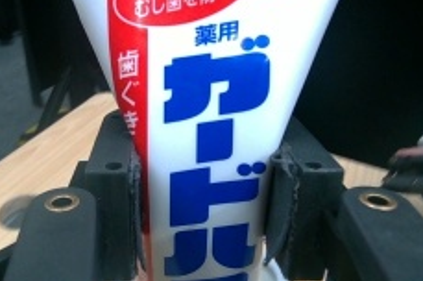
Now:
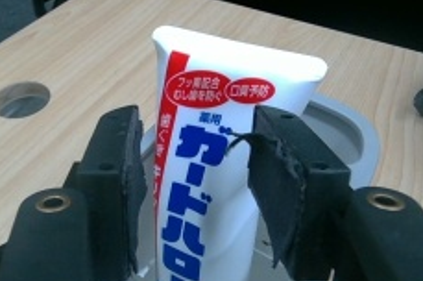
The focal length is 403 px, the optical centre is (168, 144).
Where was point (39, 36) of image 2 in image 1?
[39, 150]
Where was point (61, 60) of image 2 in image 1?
[58, 173]
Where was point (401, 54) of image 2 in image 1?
[345, 164]
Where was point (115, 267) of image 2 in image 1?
on the gripper
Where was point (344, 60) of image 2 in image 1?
hidden
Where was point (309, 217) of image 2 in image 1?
on the gripper
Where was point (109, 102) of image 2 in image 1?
hidden
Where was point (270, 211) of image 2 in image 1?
on the gripper
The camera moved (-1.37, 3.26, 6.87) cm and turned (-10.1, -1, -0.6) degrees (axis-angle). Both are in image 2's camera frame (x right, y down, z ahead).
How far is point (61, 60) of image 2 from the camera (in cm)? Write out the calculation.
In image 1: (58, 173)
Lens distortion: small
Corrected for the turn = (58, 173) rotated by (10.1, 1, 0.6) degrees = (65, 101)
Parallax in y = 101 - 60 = 41 px
Pixels from centre = 101 - 144 = -43 px
Depth = (focal length · move down - pixels from centre · move ahead) / parallax = (403 · 3.26 - (-43) · 6.87) / 41 = (1313.78 - (-295.41)) / 41 = 1609.19 / 41 = 39.2 cm
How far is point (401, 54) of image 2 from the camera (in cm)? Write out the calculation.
In image 1: (345, 164)
Lens distortion: small
Corrected for the turn = (345, 164) rotated by (10.1, 1, 0.6) degrees = (355, 94)
Parallax in x = 355 - 401 = -46 px
Pixels from centre = 355 - 168 = 187 px
Depth = (focal length · move right - pixels from centre · move ahead) / parallax = (403 · (-1.37) - 187 · 6.87) / (-46) = (-552.11 - 1284.69) / (-46) = -1836.8 / (-46) = 39.9 cm
